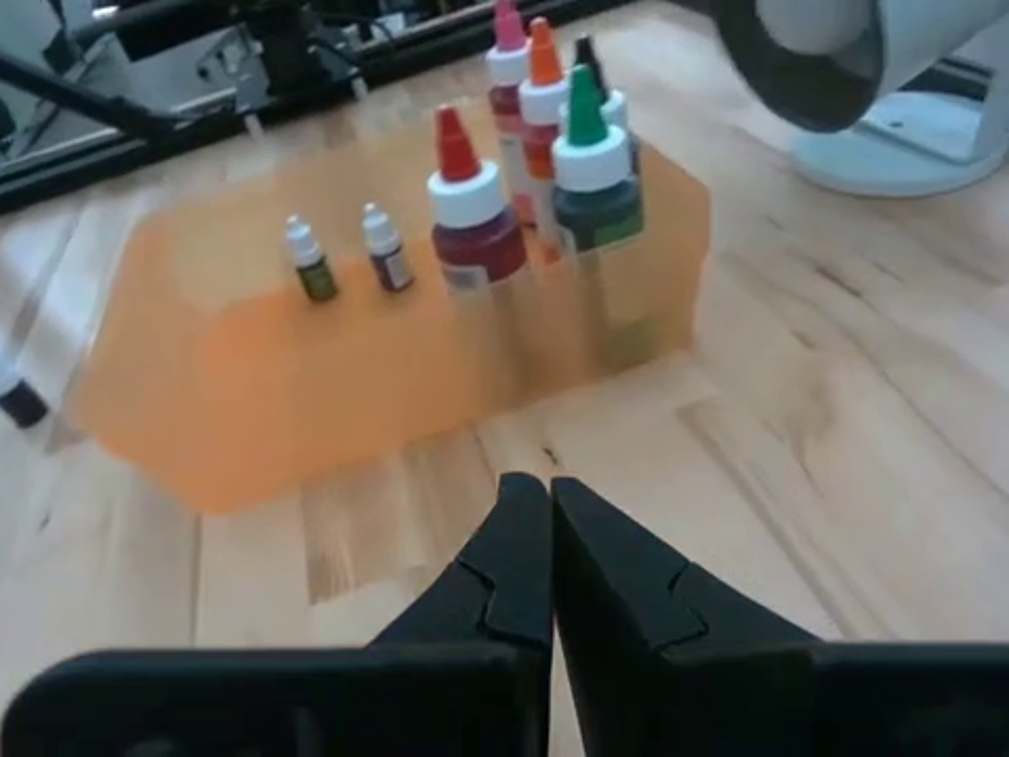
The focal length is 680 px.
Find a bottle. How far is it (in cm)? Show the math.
Location: (476, 228)
Opposite edges: (438, 110), (491, 283)
Size in the image = sqrt((491 - 438)^2 + (283 - 110)^2) = 181 px
True size ≈ 6.3 cm
Distance from the camera = focal length * true size / size in the image = 680 * 6.3 / 181 = 23.7 cm
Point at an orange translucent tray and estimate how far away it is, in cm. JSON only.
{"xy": [253, 387], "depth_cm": 24.6}
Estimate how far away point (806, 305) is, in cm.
29.9
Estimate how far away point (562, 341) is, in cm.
27.1
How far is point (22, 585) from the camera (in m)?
0.283
